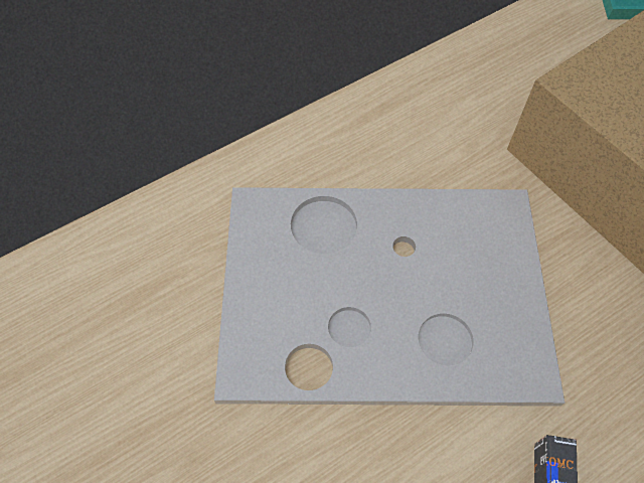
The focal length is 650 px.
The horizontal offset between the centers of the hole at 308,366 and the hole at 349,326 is 0.037 m.
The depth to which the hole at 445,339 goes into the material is 0.005 m.
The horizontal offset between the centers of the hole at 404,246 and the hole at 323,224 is 0.058 m.
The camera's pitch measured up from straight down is 29 deg.
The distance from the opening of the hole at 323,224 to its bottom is 0.007 m.
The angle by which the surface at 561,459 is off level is 0 deg.
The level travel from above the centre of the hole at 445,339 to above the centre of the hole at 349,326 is 0.062 m.
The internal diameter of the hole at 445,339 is 0.035 m.
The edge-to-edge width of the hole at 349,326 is 0.028 m.
